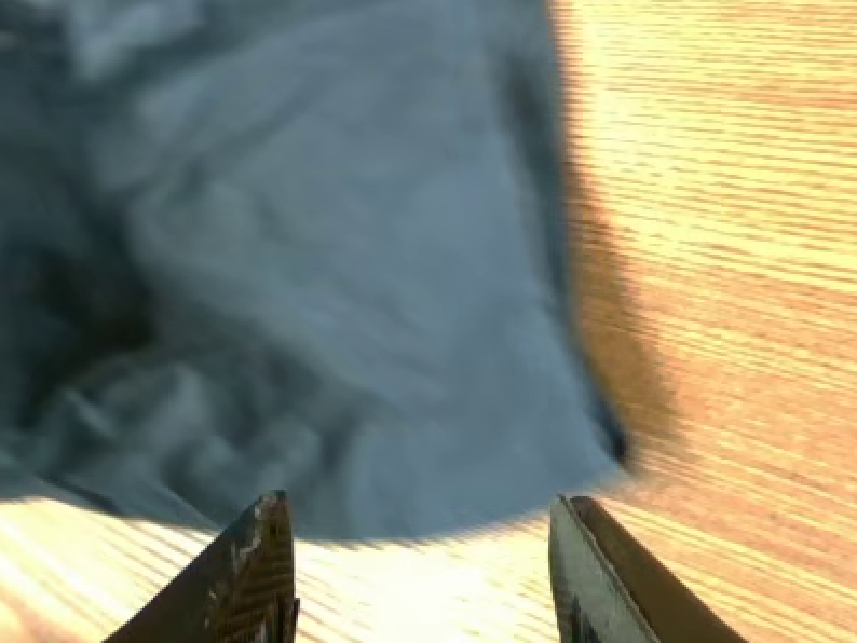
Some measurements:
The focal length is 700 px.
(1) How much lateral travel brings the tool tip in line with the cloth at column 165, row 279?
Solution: left: 5.1 inches
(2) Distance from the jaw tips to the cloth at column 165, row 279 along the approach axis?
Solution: roughly 8.8 inches
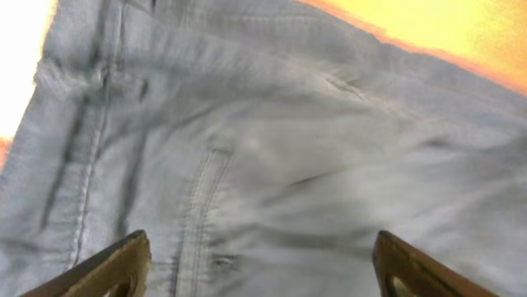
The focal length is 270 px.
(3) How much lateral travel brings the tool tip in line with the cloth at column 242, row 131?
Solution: left: 0.6 inches
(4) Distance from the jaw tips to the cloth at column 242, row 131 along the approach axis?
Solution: roughly 4.5 inches
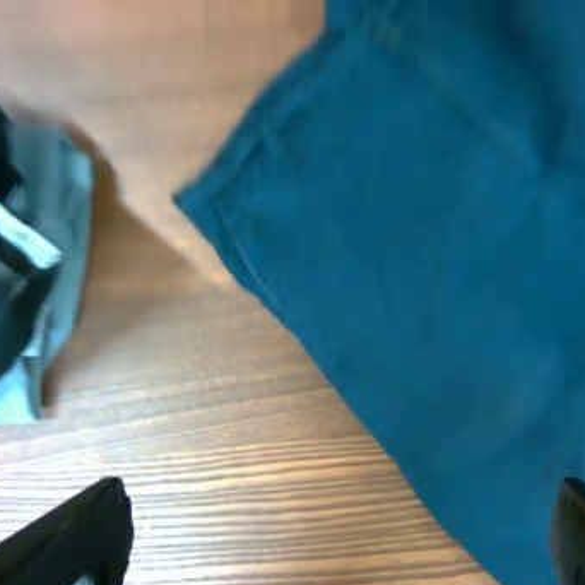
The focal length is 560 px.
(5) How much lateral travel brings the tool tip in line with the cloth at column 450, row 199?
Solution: right: 3.1 inches
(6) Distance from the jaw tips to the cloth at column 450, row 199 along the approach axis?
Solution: roughly 13.6 inches
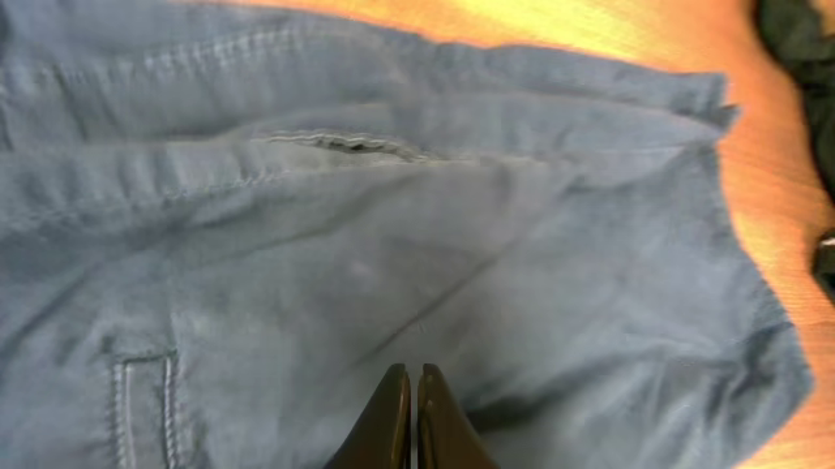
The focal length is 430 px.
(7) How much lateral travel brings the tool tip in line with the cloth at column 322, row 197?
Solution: left: 1.6 inches
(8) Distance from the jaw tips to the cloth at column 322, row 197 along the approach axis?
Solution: roughly 4.1 inches
